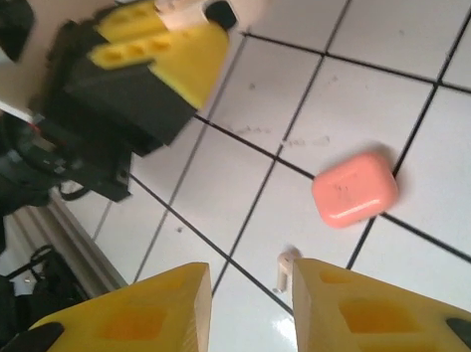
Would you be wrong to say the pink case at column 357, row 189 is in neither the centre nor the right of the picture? yes
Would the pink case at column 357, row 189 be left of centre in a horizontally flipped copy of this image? yes
